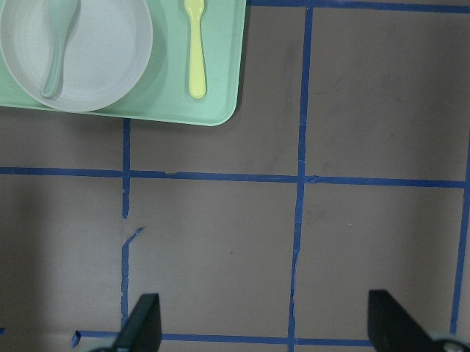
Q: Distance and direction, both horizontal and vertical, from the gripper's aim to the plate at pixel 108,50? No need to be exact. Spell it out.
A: left by nineteen centimetres, up by twenty centimetres
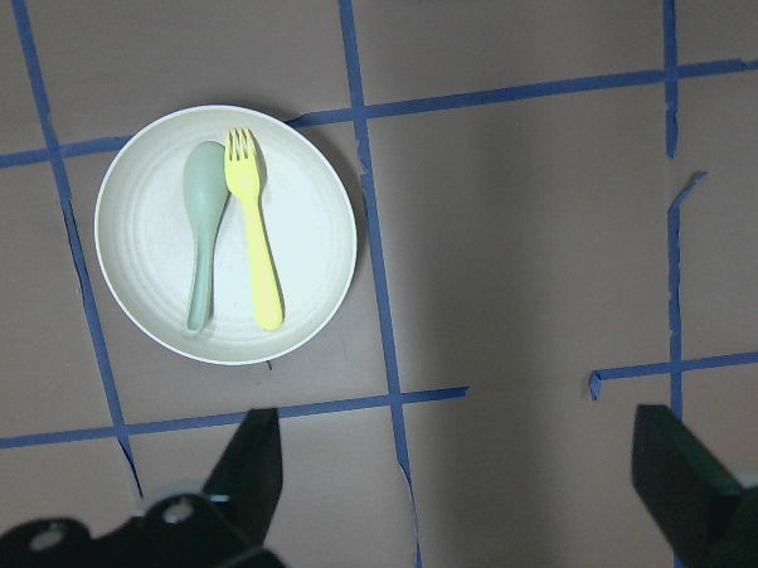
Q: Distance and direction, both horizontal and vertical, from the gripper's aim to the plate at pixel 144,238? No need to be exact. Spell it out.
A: left by twenty-three centimetres, up by one centimetre
